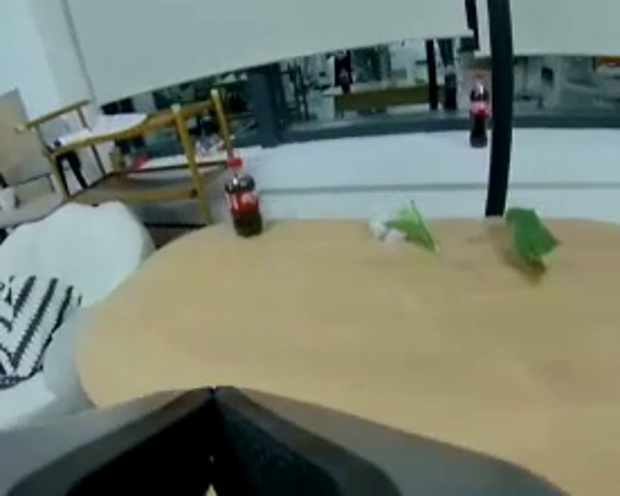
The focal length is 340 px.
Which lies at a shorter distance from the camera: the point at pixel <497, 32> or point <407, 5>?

The point at pixel <497, 32>

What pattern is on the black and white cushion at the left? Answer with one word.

Zigzag

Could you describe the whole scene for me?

A light wooden table stands in a bright indoor space, with a red-capped bottle of dark drink and some green leafy items near its far edge. To the left are a white seat with a patterned cushion and a wooden frame-like piece of furniture. Behind the table is a window with pale blinds, and the dark tips of a gripper show at the bottom.

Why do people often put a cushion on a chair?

To make sitting more comfortable

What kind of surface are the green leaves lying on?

They are on a light wooden tabletop with rounded corners.

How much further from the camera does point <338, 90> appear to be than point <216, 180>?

43.1 inches

